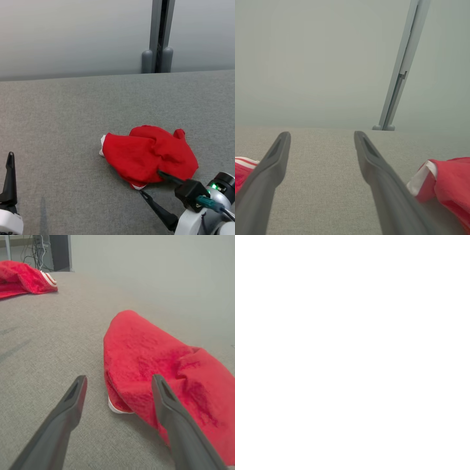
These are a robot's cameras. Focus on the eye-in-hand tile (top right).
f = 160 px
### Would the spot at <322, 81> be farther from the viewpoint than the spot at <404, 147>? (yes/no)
yes

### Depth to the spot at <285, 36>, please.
22.2 inches

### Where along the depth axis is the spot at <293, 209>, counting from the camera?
8.6 inches

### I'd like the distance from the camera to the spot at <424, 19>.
26.3 inches

